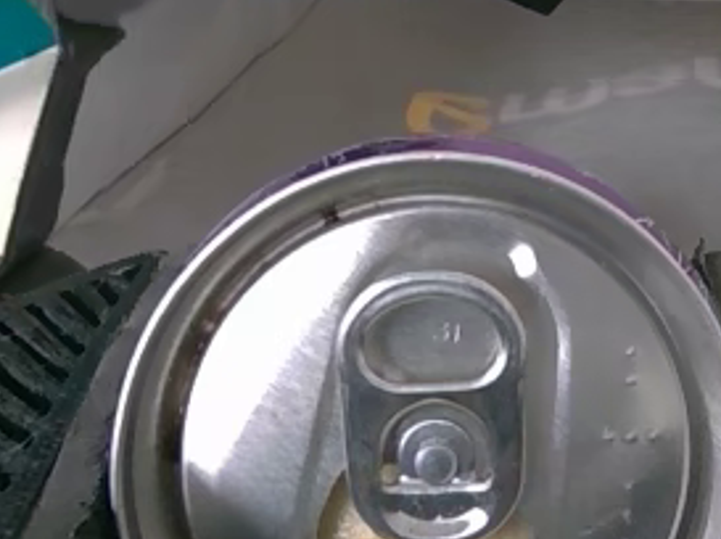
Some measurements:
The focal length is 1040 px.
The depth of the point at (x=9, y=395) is 97mm.
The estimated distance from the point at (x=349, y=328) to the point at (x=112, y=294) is 34mm.
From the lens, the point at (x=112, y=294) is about 112mm away.
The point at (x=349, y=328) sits 88mm from the camera.
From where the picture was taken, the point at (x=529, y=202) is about 88mm away.
